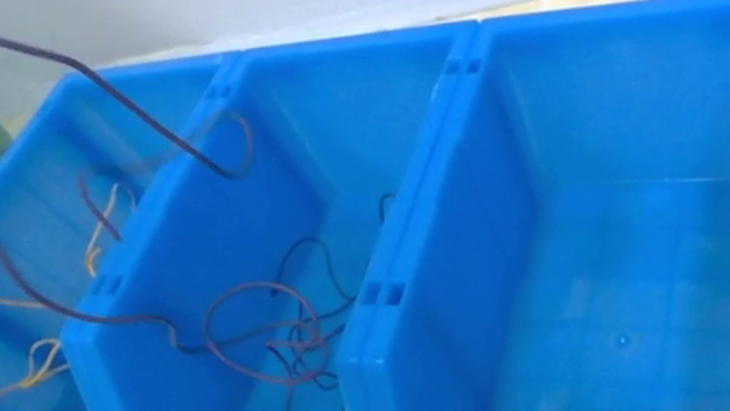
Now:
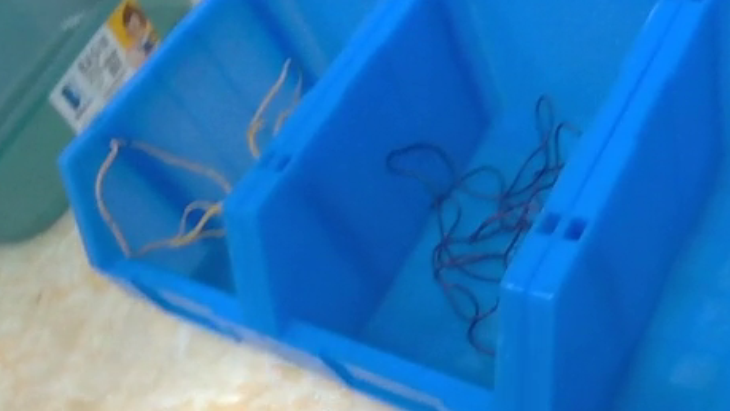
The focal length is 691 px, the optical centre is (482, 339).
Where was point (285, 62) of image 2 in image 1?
[113, 188]
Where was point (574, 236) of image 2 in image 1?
[396, 300]
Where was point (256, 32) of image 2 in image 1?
[78, 163]
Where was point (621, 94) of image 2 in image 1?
[419, 166]
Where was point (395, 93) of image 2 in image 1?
[220, 198]
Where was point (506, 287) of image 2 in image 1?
[341, 360]
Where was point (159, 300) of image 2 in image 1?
out of view
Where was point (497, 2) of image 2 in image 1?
[304, 99]
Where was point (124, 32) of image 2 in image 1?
out of view
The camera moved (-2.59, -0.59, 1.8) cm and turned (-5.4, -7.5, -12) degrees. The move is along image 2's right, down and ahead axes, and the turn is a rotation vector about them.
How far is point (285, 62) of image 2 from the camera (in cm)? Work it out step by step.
In image 1: (113, 188)
Lens distortion: small
Corrected for the turn = (113, 188) rotated by (5.4, 7.5, 12) degrees = (257, 66)
Shift in x = 257 - 285 = -28 px
Pixels from centre = 257 - 482 = -225 px
Depth = (focal length · move right - pixels from centre · move ahead) / shift = (691 · (-2.59) - (-225) · 1.8) / (-28) = (-1789.69 - (-405)) / (-28) = -1384.69 / (-28) = 49.5 cm
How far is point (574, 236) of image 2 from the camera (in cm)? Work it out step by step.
In image 1: (396, 300)
Lens distortion: small
Corrected for the turn = (396, 300) rotated by (5.4, 7.5, 12) degrees = (503, 227)
Shift in x = 503 - 574 = -71 px
Pixels from centre = 503 - 482 = 21 px
Depth = (focal length · move right - pixels from centre · move ahead) / shift = (691 · (-2.59) - 21 · 1.8) / (-71) = (-1789.69 - 37.8) / (-71) = -1827.49 / (-71) = 25.7 cm
